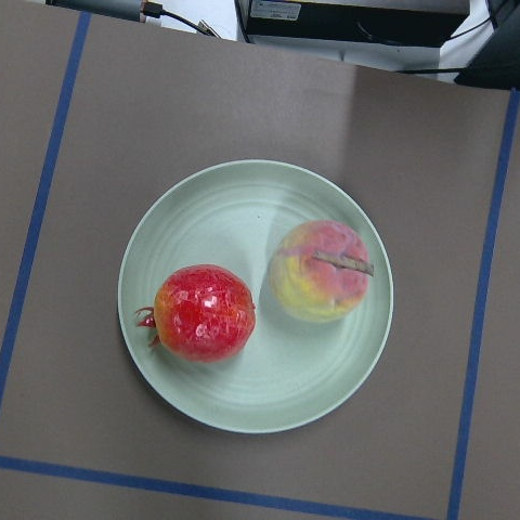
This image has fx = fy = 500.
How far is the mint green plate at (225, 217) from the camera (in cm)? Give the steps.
Actual size ≈ 22.7 cm
Edges: (118, 296), (391, 296)
Size in the image = 391 - 118 = 273 px
Distance = focal length · actual size / size in the image = 500 · 22.7 / 273 = 41.6 cm
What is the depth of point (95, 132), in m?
0.44
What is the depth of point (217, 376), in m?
0.43
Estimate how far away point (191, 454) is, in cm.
42.8
